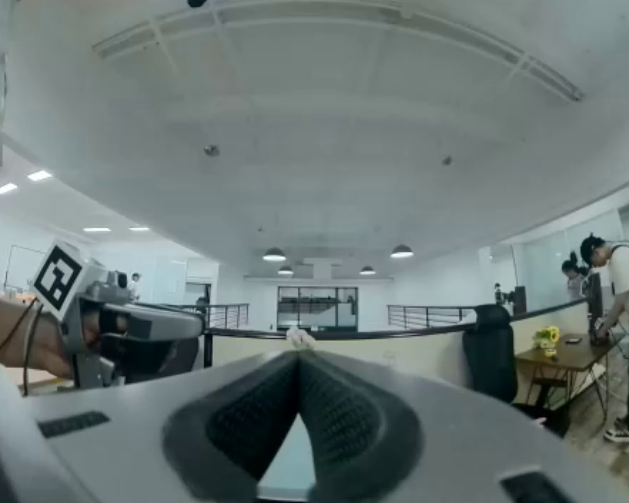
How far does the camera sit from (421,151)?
3205mm

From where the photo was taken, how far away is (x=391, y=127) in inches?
108.92

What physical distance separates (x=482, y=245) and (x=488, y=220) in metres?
0.543

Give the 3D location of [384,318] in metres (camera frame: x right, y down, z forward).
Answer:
(2.573, 2.465, 7.590)

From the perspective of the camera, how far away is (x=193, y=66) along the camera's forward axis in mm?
1708

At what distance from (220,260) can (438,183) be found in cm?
550.6

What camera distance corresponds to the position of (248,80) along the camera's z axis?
2026 mm

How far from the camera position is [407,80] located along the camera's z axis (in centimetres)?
201.4

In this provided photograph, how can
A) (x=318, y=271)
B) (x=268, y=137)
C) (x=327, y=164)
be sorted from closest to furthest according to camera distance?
(x=268, y=137)
(x=327, y=164)
(x=318, y=271)

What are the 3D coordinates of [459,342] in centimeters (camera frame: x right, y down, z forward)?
(98.2, 61.9, 125.2)

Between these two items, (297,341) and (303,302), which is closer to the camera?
(297,341)

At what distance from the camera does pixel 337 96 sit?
90.92 inches

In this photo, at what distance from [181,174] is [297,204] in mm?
2604

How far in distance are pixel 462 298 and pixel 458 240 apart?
1402 mm

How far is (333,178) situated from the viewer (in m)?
4.020

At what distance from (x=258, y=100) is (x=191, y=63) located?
36.66 inches

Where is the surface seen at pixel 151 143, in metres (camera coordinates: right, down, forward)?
(-2.283, -1.522, 2.334)

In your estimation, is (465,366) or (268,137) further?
(268,137)

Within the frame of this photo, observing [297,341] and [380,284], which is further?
[380,284]

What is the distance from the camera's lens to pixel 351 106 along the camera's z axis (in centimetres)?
245.3

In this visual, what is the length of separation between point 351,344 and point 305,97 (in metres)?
2.744

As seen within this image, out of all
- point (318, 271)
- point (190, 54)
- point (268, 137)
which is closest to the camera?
point (190, 54)

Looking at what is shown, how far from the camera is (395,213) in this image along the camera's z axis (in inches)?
208.09
